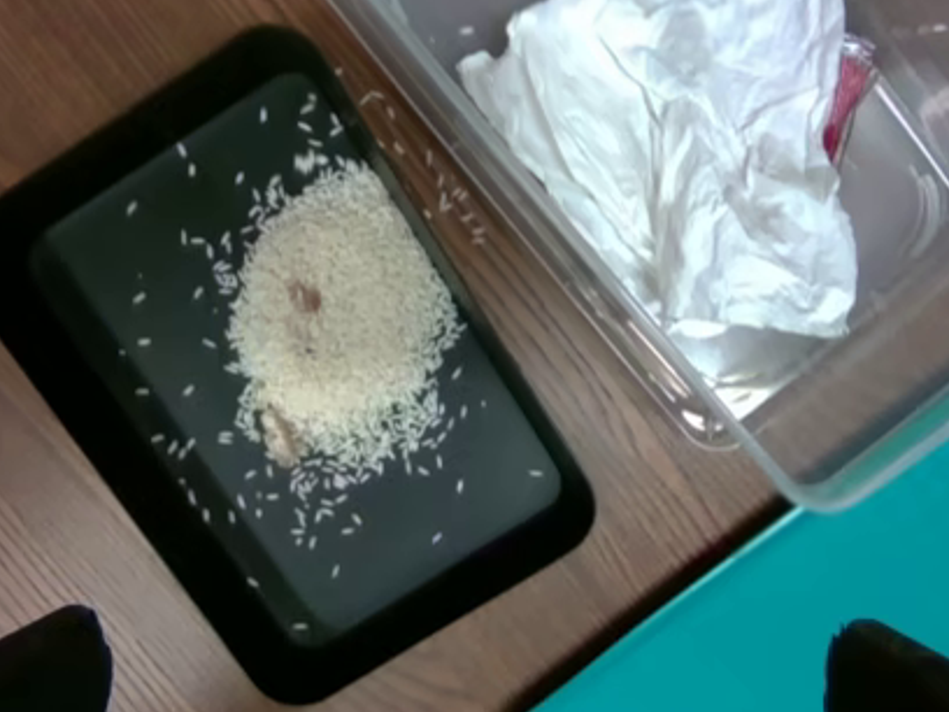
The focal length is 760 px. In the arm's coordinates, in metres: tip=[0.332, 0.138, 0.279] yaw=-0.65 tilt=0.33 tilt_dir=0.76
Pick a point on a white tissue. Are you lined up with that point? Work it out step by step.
White tissue: pixel (652, 94)
Spot straight below the gripper: (440, 376)
Gap right in the image ≈ 0.091 m
Gap up in the image ≈ 0.127 m
Image right, in the arm's axes = (cos(yaw), sin(yaw)) = (cos(-0.65), sin(-0.65)) = (0.796, -0.605)
Image up, in the arm's axes = (-sin(yaw), cos(yaw)) = (0.605, 0.796)
Move = gap right × image right + gap up × image up = 0.091 × (0.796, -0.605) + 0.127 × (0.605, 0.796) = (0.149, 0.046) m
Goal = tip + move = (0.332, 0.138) + (0.149, 0.046) = (0.481, 0.184) m
Distance to move = √(0.149² + 0.046²) = 0.156 m
Lined up (within 0.02 m)? 0.156 ≥ 0.02, so no
